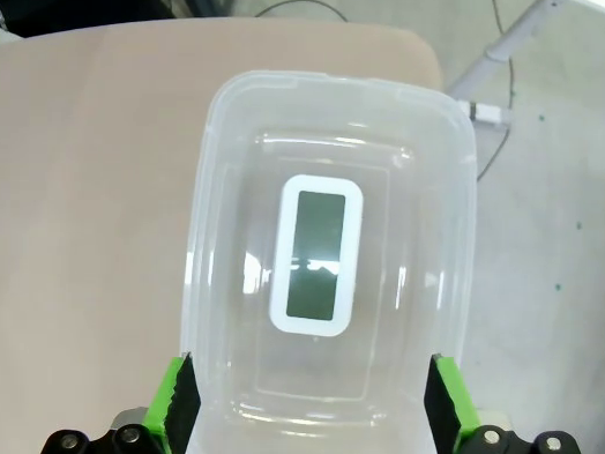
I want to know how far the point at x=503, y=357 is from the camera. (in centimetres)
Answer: About 124.0 cm
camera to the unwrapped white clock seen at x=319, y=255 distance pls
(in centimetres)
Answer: About 35.0 cm
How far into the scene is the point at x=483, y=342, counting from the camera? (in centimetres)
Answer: About 124.1 cm
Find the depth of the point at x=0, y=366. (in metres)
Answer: About 0.395 m
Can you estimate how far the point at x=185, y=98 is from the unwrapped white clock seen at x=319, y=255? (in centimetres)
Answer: About 21.5 cm
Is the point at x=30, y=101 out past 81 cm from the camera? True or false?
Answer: False
